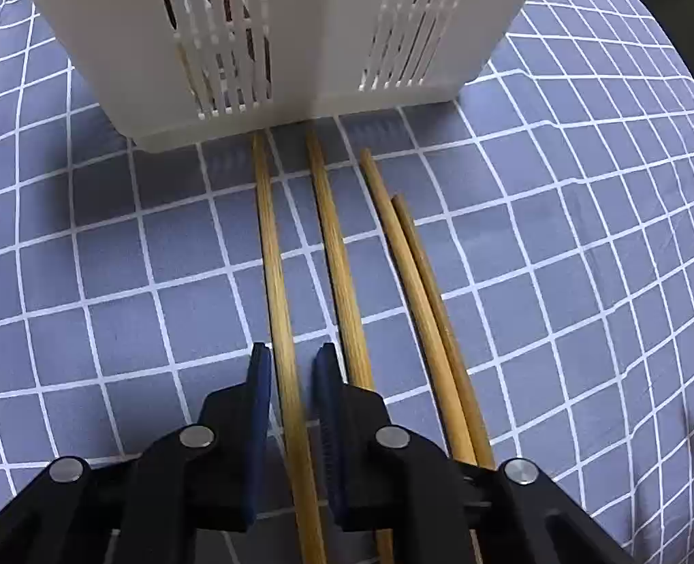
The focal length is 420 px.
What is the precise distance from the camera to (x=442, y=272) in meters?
0.14

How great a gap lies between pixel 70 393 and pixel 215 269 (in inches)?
2.67

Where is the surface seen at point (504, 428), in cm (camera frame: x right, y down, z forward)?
(5.7, 5.2, 13.6)

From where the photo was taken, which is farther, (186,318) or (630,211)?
(630,211)

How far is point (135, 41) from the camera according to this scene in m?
0.08

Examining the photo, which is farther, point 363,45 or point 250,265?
point 250,265

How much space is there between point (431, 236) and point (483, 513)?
0.10 metres

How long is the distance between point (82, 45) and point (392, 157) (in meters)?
0.11

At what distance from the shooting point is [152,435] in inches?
4.68

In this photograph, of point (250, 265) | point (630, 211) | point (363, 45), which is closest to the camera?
point (363, 45)

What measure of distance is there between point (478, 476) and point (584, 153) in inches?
6.12

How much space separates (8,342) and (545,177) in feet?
0.72

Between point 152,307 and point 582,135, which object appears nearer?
point 152,307

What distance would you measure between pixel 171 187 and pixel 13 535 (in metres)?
0.12

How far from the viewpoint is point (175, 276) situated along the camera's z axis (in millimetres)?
130

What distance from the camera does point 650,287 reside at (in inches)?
6.20

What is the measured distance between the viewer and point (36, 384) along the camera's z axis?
0.11 m

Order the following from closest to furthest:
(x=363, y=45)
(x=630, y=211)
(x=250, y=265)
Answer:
(x=363, y=45) → (x=250, y=265) → (x=630, y=211)

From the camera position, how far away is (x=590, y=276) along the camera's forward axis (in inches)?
6.00

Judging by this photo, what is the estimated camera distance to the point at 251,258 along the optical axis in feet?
0.44

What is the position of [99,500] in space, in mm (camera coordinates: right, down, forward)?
(-44, 42, 61)

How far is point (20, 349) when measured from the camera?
0.379ft

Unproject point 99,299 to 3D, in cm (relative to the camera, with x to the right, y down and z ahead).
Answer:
(-8.3, 0.7, 12.4)
